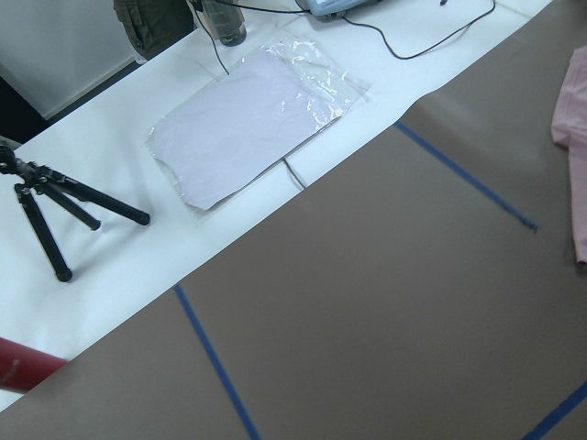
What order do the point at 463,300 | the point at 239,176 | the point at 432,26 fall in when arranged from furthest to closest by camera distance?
1. the point at 432,26
2. the point at 239,176
3. the point at 463,300

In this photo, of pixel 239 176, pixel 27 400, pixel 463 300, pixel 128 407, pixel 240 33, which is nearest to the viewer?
pixel 463 300

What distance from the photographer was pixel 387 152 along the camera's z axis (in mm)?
626

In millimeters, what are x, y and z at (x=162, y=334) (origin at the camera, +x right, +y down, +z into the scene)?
(-175, 149, 571)

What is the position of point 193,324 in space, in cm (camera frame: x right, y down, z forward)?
(-13.4, 13.6, 56.7)

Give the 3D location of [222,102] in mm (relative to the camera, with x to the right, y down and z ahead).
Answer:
(-155, -261, 927)

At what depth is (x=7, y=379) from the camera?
0.581 meters

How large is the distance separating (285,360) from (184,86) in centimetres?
72.5

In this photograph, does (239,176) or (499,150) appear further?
(239,176)

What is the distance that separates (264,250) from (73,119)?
0.727m

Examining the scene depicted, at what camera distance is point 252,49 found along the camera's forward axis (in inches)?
39.43

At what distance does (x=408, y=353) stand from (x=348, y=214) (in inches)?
7.85

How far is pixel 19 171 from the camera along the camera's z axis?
2.217ft

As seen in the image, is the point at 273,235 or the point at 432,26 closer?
the point at 273,235

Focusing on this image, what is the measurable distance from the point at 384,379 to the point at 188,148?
2.008 feet

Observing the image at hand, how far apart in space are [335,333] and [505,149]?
1.112ft

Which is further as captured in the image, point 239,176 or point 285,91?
point 285,91

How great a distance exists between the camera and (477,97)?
0.634m

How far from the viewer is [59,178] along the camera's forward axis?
0.712 metres

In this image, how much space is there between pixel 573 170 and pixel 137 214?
696mm

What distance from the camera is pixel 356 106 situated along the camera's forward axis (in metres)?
0.830

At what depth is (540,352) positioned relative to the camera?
44.8cm

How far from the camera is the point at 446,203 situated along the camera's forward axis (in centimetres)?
56.2
